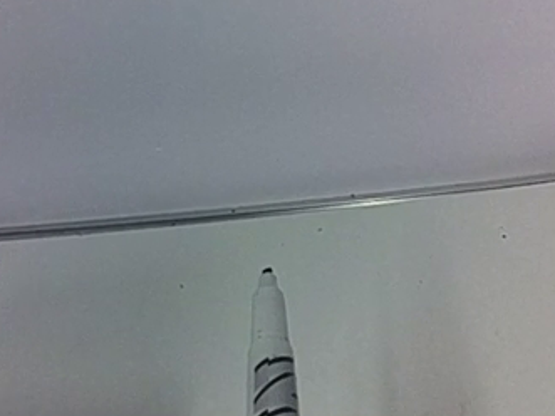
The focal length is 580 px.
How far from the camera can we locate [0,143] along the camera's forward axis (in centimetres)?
70.1

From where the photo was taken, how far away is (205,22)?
0.566m

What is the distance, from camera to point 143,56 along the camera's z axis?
1.959ft

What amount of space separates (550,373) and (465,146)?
0.928 ft

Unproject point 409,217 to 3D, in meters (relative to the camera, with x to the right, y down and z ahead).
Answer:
(0.151, 0.011, 0.647)

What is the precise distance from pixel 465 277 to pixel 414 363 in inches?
4.44

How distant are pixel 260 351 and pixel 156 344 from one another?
1.632ft

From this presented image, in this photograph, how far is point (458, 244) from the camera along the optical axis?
604 millimetres

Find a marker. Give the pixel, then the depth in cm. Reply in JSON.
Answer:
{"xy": [272, 391], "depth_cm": 10.6}

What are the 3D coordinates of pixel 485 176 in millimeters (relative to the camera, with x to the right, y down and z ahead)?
(252, -36, 672)

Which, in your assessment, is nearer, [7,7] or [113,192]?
[7,7]

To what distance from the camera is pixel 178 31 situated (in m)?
0.574

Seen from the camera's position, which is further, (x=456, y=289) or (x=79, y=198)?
(x=79, y=198)

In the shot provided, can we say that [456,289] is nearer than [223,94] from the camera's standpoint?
Yes

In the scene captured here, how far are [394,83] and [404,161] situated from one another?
0.109m

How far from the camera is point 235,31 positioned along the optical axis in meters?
0.569

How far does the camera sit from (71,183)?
740mm

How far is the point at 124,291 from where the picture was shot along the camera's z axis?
652 mm
